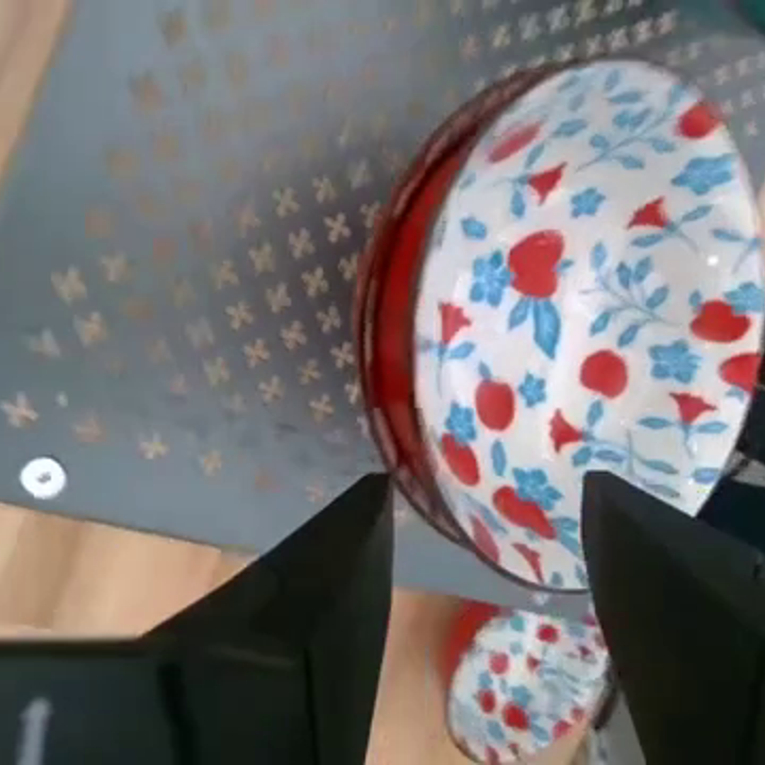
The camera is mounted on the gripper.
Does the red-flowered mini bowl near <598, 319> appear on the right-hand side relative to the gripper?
yes
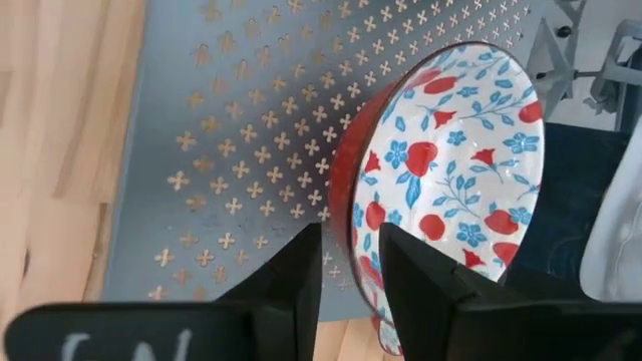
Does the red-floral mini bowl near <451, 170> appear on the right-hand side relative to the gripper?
yes
